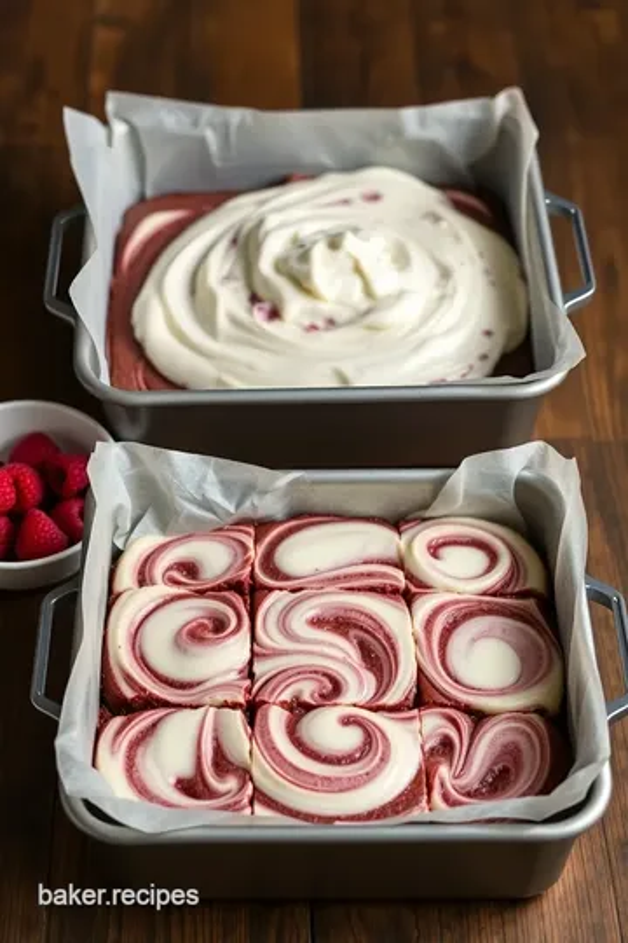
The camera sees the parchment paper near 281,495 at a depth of 36.8 inches.
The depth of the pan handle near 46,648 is 34.2 inches.
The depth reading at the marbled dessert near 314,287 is 39.9 inches.
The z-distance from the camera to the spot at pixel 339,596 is 35.8 inches.
